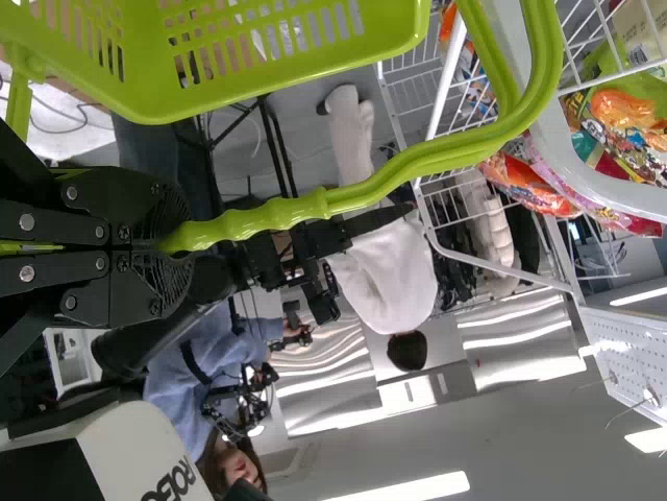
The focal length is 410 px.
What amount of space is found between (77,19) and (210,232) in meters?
0.174

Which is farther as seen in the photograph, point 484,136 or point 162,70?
point 162,70

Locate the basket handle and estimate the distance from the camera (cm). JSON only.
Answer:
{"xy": [375, 187], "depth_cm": 16.7}

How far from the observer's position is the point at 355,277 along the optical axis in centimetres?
160.8

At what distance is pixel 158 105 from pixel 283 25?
0.110 m

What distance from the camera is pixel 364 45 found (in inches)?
11.47

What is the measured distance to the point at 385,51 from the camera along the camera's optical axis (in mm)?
284

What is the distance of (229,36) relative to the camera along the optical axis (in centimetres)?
30.3

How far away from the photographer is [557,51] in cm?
14.6

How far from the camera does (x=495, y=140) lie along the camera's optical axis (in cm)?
15.4

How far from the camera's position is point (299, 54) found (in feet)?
0.988

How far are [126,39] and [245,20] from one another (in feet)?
0.276

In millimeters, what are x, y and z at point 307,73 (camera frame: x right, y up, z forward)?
(-18, 126, 298)

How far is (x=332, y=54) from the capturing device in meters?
0.296

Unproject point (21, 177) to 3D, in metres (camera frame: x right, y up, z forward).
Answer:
(-0.091, 0.020, 0.119)

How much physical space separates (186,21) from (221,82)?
55 millimetres
